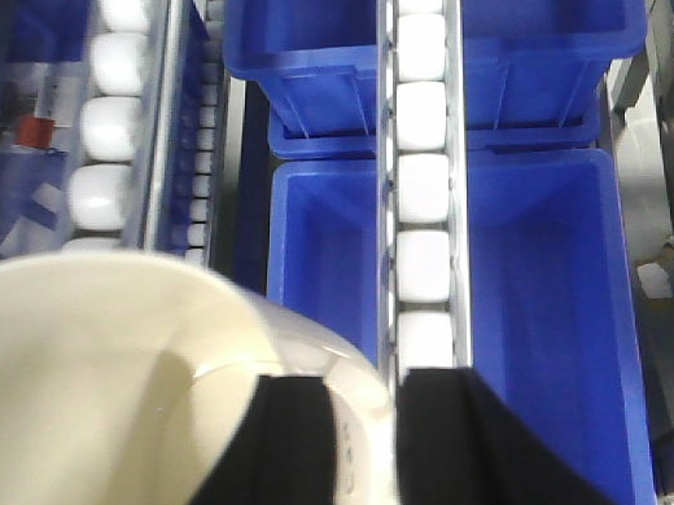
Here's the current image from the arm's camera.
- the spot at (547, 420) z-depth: 0.712 metres.
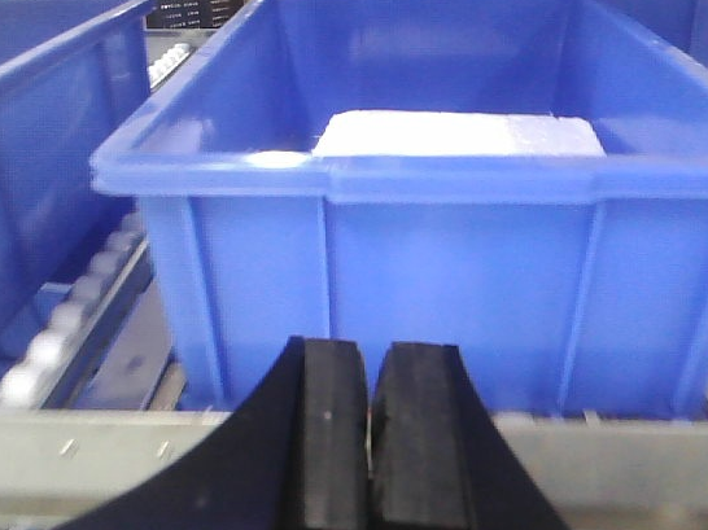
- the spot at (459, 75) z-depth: 0.731 metres.
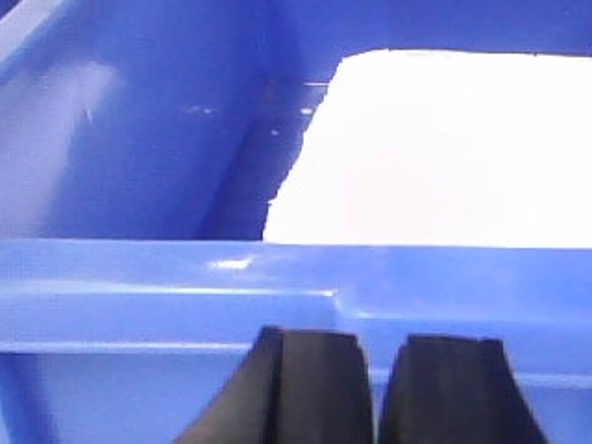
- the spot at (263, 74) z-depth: 0.625 metres.
